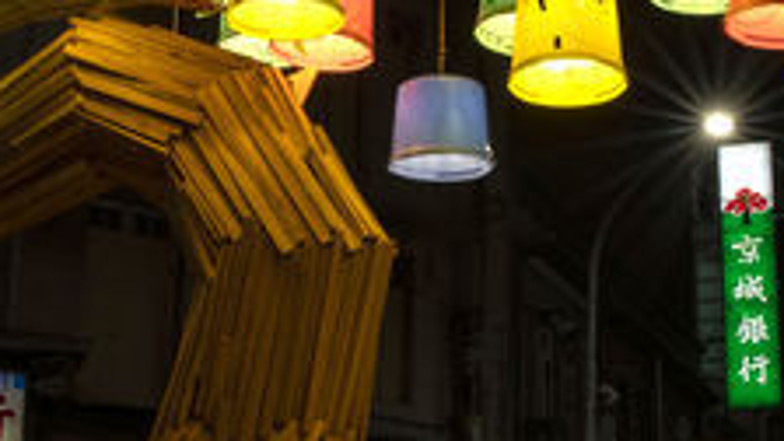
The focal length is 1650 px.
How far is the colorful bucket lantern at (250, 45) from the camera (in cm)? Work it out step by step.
Edge pixels: (220, 23), (292, 67)
True size ≈ 41.4 cm
Apparent size = √((292 - 220)² + (67 - 23)²) = 84 px
Distance from the camera = focal length · true size / apparent size = 1650 · 41.4 / 84 = 813.2 cm
